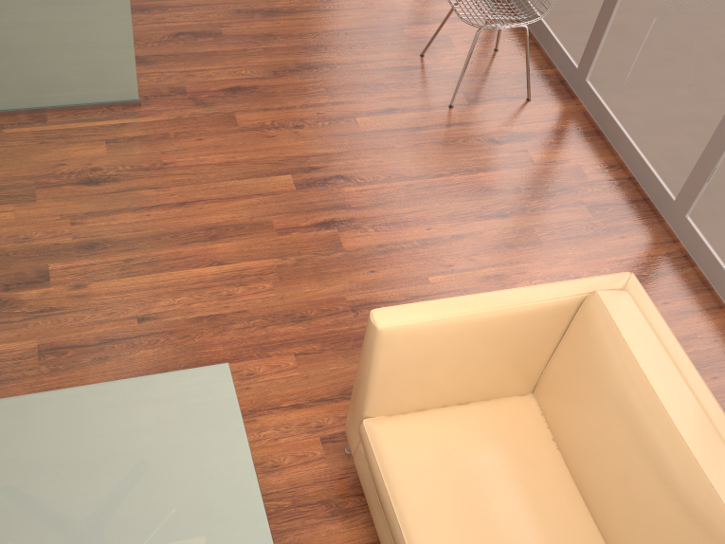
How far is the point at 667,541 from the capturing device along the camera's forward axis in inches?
85.5

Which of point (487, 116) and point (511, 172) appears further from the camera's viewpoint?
point (487, 116)

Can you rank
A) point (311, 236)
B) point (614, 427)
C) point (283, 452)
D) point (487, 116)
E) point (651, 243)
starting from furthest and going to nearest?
point (487, 116), point (651, 243), point (311, 236), point (283, 452), point (614, 427)

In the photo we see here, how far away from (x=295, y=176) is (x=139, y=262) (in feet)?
2.83

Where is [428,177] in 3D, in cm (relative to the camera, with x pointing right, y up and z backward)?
(31, 44, -401)

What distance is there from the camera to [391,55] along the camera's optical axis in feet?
15.2

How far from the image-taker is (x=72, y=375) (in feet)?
9.83

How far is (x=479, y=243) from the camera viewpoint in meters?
3.75

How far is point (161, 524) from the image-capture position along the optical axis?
6.83 ft

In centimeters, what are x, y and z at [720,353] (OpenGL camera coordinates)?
(148, -34, -350)

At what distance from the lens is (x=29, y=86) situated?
3.84 m

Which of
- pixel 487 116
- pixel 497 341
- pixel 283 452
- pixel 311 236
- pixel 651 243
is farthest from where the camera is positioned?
pixel 487 116

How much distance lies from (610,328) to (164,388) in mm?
1283

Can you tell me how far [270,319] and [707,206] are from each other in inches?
77.5

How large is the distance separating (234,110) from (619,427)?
2.58 m

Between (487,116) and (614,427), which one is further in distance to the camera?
(487,116)

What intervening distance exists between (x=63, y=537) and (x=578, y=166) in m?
3.08

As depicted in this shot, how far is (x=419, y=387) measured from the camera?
2542mm

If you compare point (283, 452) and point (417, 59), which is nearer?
point (283, 452)

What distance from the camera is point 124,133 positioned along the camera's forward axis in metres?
3.93

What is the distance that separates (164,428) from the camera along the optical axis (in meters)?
2.27

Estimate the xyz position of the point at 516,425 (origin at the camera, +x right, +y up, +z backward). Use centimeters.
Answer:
(48, -48, -263)

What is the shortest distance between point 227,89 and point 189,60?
31 centimetres
